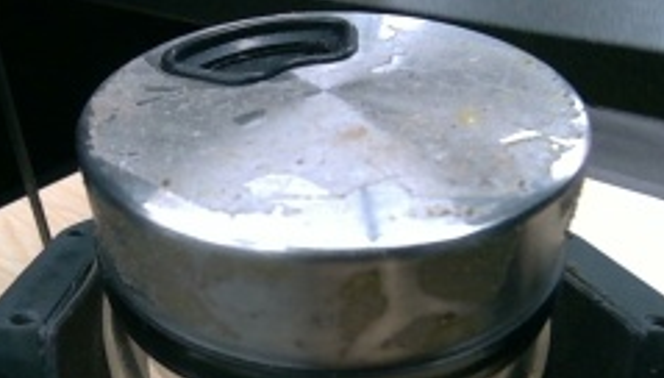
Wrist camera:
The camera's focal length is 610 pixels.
Which lies at a shorter distance from the camera: the spot at pixel <187, 15> or the spot at pixel <562, 371>?
A) the spot at pixel <187, 15>
B) the spot at pixel <562, 371>
B
How far into the scene is the spot at pixel <557, 6>, counting from the camera?
A) 24 centimetres
B) 17 centimetres
C) 8 centimetres
D) 11 centimetres
B
Checking: how far is the spot at pixel <229, 48> from my camera right now?
A) 7 centimetres
B) 16 centimetres
C) 10 centimetres
D) 24 centimetres
A
If I'm looking through this camera, how far away is the spot at pixel <45, 26>?
A) 398 centimetres
B) 156 centimetres
C) 250 centimetres
D) 98 centimetres
D
Kindly provide the distance between the spot at pixel <45, 26> and the spot at pixel <648, 212>.
A) 50 centimetres
B) 92 centimetres
B
How much distance separates the camera from the spot at pixel <618, 220>?
A) 78 centimetres
B) 48 centimetres
B
Guess how far the spot at pixel <648, 212> is from the lens.
A) 49 centimetres
B) 74 centimetres
A
